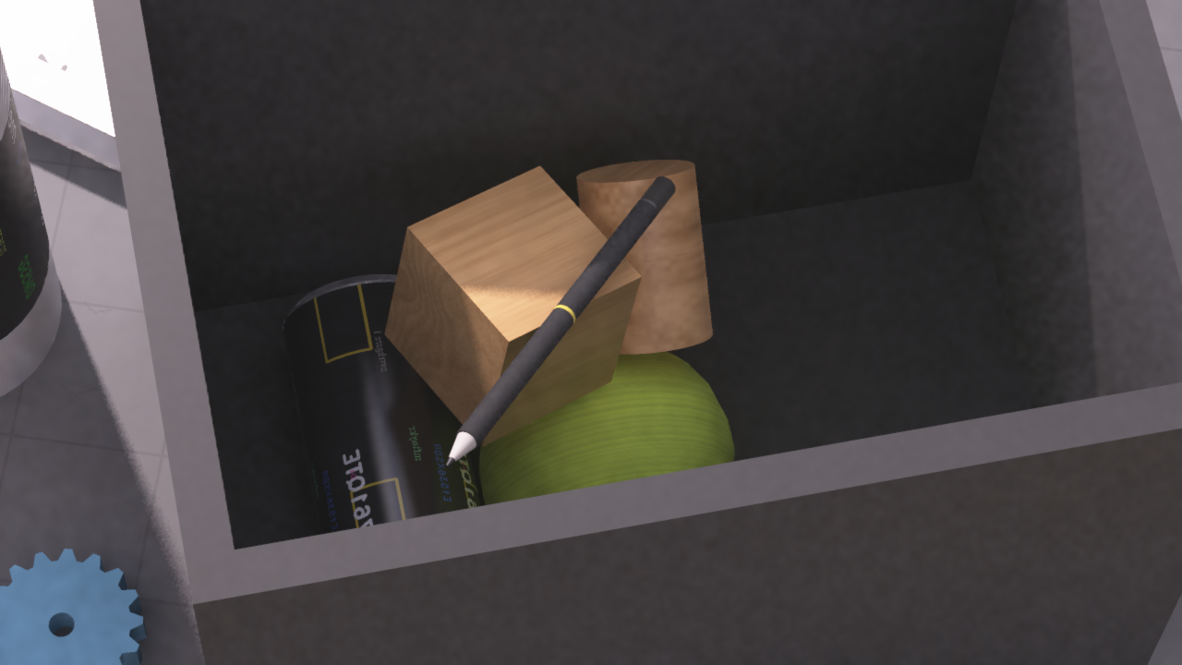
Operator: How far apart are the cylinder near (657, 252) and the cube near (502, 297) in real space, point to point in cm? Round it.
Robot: 6 cm
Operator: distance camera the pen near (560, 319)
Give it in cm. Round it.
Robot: 112 cm
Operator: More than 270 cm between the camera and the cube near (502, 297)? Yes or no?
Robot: No
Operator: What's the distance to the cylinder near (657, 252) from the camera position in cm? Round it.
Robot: 117 cm
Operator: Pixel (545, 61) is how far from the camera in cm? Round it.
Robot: 117 cm
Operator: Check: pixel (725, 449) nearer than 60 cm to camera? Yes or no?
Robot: No
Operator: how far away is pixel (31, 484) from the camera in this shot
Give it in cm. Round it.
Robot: 126 cm
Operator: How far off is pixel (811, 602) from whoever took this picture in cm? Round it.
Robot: 111 cm
